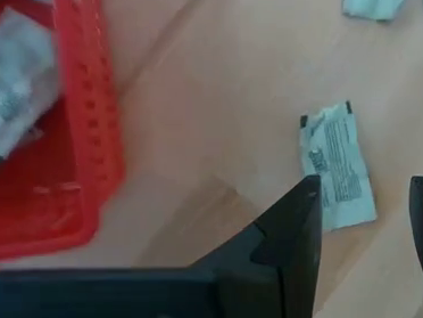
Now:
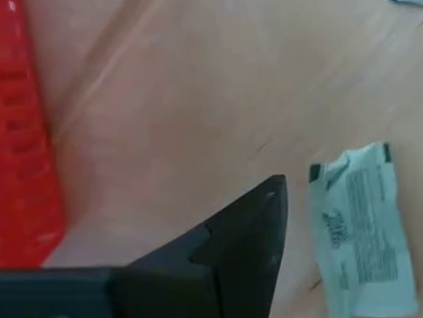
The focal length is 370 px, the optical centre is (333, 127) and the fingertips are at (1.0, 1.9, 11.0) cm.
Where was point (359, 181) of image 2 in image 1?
[332, 128]
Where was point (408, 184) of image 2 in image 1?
[364, 129]
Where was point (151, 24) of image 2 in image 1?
[193, 28]
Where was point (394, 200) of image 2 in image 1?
[355, 141]
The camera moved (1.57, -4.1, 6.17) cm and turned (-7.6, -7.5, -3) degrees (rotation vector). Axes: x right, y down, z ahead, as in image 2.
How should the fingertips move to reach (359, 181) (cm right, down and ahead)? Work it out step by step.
Same point in image 1: (332, 128)
Lens distortion: small
With the camera's turn undone = (332, 128) rotated by (7.6, 7.5, 3) degrees = (382, 80)
Parallax in y = 80 - 181 = -101 px
Pixels from centre = 80 - 127 = -47 px
Depth = (focal length * move down - pixels from centre * move ahead) / parallax = (370 * (-4.1) - (-47) * 6.17) / (-101) = (-1517 - (-289.99)) / (-101) = -1227.01 / (-101) = 12.1 cm
Right of the camera = (x - centre x) * depth / focal length = (359 - 333) * 12.1 / 370 = 0.9 cm
Down from the camera = (y - centre y) * depth / focal length = (181 - 127) * 12.1 / 370 = 1.8 cm
Offset = (right, down, depth) - fingertips = (0.9, 1.8, 12.1) - (1.0, 1.9, 11.0) = (-0.1, -0.1, 1.1) cm
Would closing now pinch that exact spot? maybe
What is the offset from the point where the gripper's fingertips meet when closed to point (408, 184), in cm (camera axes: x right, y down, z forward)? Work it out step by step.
Same point in image 1: (364, 129)
Lens distortion: small
With the camera's turn undone = (364, 129) rotated by (7.6, 7.5, 3) degrees = (415, 82)
Parallax in y = 82 - 184 = -102 px
Pixels from centre = 82 - 127 = -45 px
Depth = (focal length * move down - pixels from centre * move ahead) / parallax = (370 * (-4.1) - (-45) * 6.17) / (-102) = (-1517 - (-277.65)) / (-102) = -1239.35 / (-102) = 12.2 cm
Right of the camera = (x - centre x) * depth / focal length = (408 - 333) * 12.2 / 370 = 2.5 cm
Down from the camera = (y - centre y) * depth / focal length = (184 - 127) * 12.2 / 370 = 1.9 cm
Offset = (right, down, depth) - fingertips = (2.5, 1.9, 12.2) - (1.0, 1.9, 11.0) = (1.5, 0.0, 1.2) cm
Would closing now pinch that exact spot? maybe
